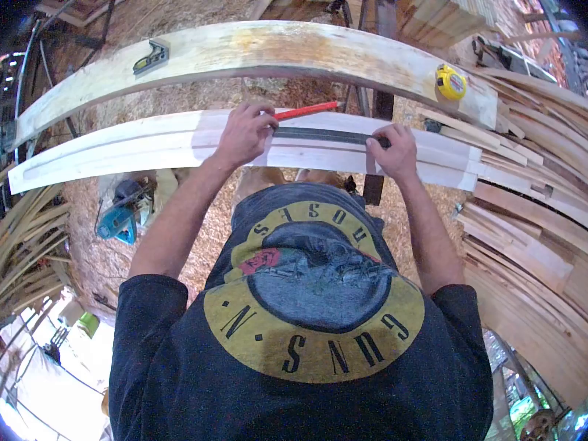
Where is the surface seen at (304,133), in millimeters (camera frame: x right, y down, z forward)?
(22, -187, 462)

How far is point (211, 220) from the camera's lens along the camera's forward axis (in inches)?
55.23

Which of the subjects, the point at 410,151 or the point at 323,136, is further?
the point at 323,136

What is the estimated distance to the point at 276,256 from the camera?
0.243 meters

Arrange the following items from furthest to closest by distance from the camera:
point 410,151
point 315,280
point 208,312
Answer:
point 410,151 > point 315,280 > point 208,312

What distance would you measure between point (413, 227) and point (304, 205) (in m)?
0.252

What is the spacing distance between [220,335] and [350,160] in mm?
450

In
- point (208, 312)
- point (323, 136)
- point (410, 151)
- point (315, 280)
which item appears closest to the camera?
point (208, 312)

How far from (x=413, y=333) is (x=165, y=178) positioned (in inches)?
31.91

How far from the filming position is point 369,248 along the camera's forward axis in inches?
10.44

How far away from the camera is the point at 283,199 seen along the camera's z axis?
327 mm

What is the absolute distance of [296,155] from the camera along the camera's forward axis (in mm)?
493

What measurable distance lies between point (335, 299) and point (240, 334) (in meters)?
0.094

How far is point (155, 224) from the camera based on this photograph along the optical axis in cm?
29.5

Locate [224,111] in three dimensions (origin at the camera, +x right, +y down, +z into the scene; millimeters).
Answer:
(-151, -237, 436)

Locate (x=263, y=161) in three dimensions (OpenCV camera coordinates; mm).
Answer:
(-69, -134, 501)

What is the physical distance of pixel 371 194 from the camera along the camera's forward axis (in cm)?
58.0

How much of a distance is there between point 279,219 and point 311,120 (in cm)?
28.4

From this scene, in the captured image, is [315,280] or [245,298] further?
[315,280]

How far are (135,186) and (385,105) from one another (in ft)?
2.787

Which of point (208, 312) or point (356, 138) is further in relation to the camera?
point (356, 138)

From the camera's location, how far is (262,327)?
0.160 m

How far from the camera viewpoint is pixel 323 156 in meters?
0.496
